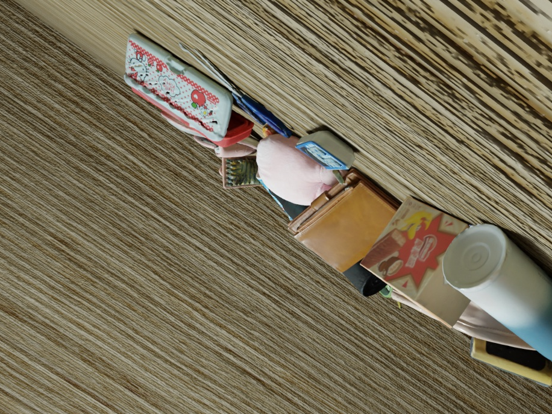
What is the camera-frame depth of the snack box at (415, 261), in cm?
58.6
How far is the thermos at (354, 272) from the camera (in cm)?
83.2
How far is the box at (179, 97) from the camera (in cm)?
82.1
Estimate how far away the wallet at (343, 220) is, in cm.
71.0
